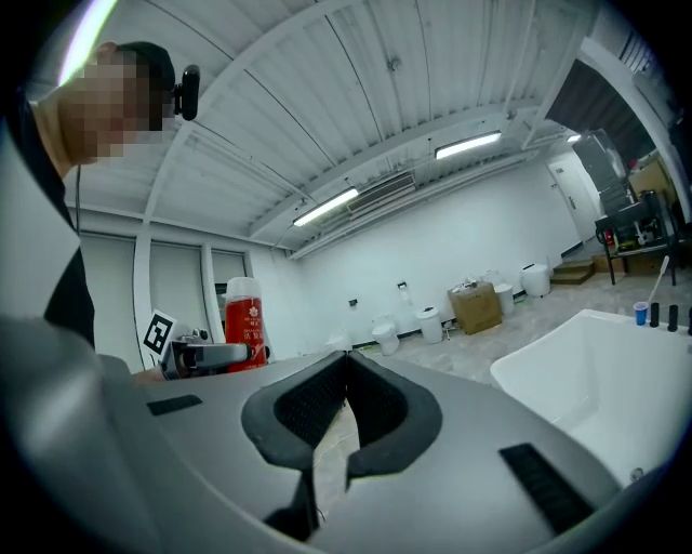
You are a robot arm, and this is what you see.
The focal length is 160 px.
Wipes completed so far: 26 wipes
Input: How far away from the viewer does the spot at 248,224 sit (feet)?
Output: ~8.7 ft.
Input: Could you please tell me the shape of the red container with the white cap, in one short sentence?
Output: The red container is cylindrical.
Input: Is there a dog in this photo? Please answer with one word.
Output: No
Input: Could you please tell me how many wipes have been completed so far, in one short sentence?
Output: So far, 26 wipes have been completed.
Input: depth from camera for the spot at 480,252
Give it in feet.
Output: ~8.7 ft.
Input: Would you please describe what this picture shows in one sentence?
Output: A fisheye view over a gripper's jaws shows a white-walled room with several toilets along the far wall, a cardboard box, a white bathtub on the right, and a person in a cap holding another device near a red container on the left.
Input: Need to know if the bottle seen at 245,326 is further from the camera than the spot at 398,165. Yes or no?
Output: No.
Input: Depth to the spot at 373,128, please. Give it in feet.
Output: ~5.3 ft.
